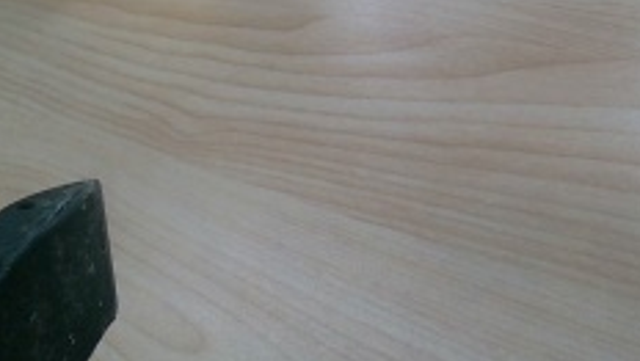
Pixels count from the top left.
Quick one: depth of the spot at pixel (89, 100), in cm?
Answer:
23.4
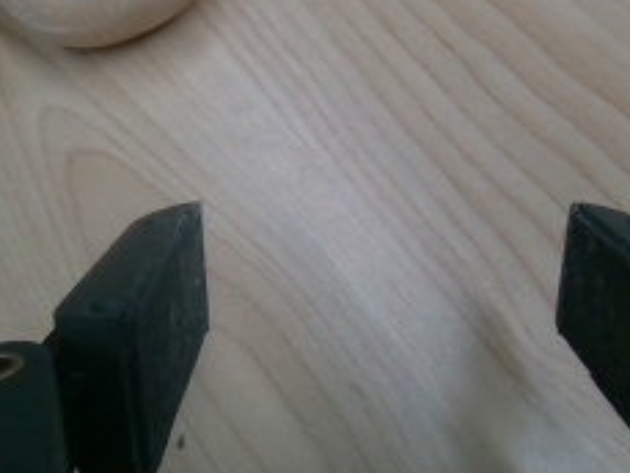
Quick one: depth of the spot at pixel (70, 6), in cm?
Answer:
13.6
